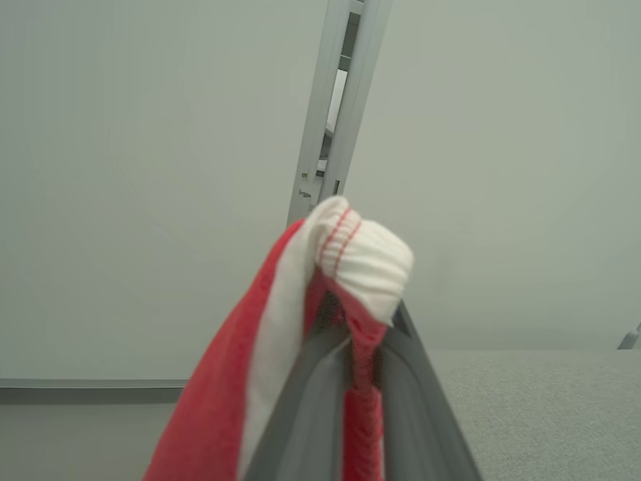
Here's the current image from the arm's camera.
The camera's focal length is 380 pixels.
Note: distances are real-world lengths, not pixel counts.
Measure the spot at (539, 374) to the spot at (145, 330), straight line.
64.3 cm.

From where the camera is, is the spot at (539, 374) the more distant one compared to the spot at (449, 103)?
No.

What distance is the spot at (585, 103) from the camera at?
65.9 cm.

Farther one, the spot at (135, 400) or the spot at (78, 121)?
The spot at (135, 400).

Depth to the spot at (145, 330), please.
68.1 cm.

